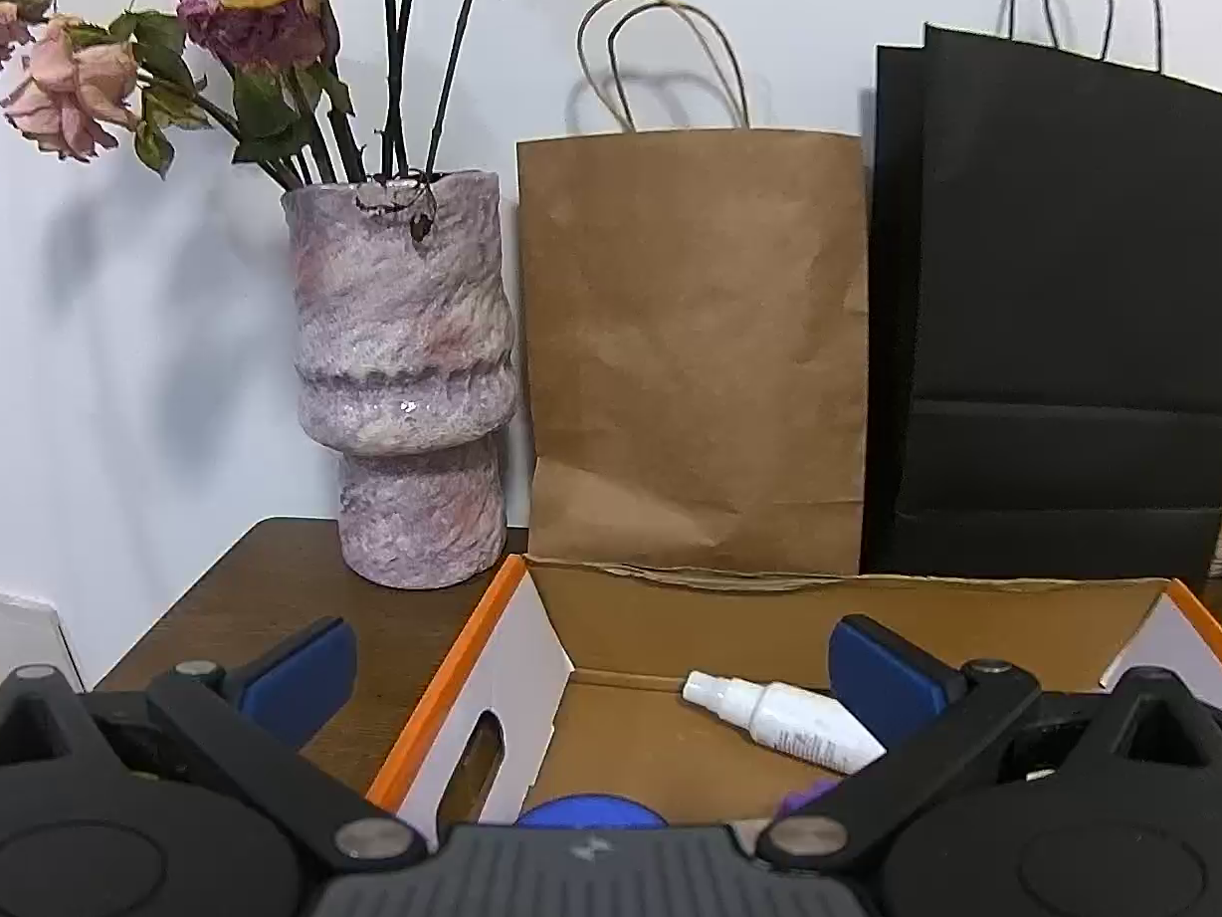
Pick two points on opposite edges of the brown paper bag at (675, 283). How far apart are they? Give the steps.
Actual span: about 20.2 cm
Edges: (524, 285), (864, 281)
Span in pixels = sqrt((864 - 524)^2 + (285 - 281)^2) = 340 px
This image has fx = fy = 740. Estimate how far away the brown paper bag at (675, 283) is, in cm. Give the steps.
Depth = focal length * actual span / span in pixels = 740 * 20.2 / 340 = 44.0 cm
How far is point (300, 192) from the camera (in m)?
0.35
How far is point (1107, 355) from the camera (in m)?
0.34
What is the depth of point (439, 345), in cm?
38.0
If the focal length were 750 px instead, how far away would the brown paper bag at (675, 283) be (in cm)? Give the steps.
Depth = focal length * actual span / span in pixels = 750 * 20.2 / 340 = 44.6 cm
